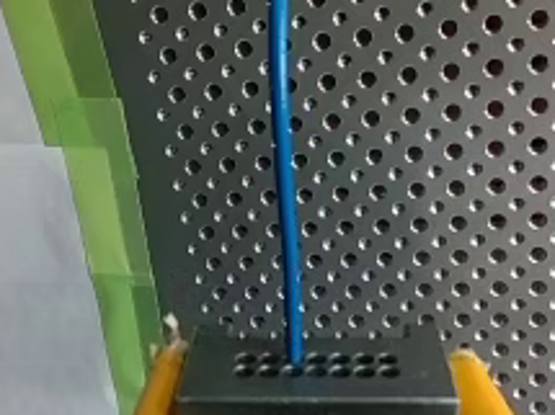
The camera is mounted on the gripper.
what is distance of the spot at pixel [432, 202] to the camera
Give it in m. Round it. Approximately 0.40 meters
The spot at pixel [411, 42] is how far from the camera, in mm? Approximately 374 millimeters
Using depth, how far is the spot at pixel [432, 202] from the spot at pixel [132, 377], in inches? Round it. Approximately 9 inches
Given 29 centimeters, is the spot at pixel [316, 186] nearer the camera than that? No
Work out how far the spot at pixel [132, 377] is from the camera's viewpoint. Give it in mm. Approximately 503 millimeters
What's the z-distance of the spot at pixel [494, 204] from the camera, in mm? Approximately 397 millimeters
